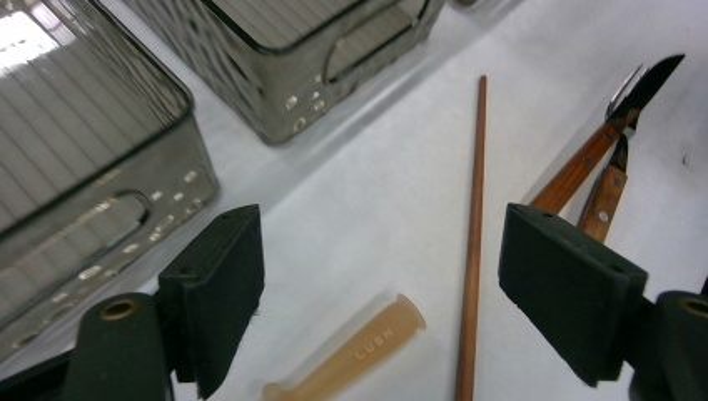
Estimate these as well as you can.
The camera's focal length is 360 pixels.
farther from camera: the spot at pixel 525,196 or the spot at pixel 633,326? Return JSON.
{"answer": "spot at pixel 525,196"}
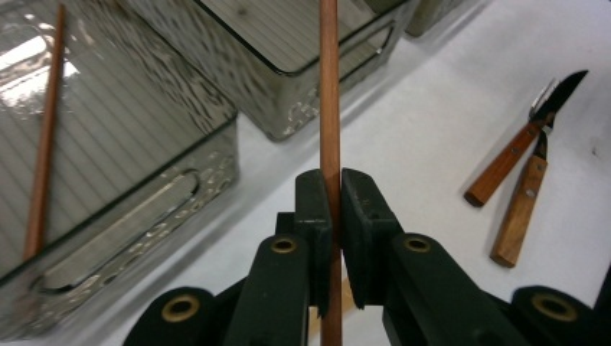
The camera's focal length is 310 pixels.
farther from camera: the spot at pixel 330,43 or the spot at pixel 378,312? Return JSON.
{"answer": "spot at pixel 378,312"}
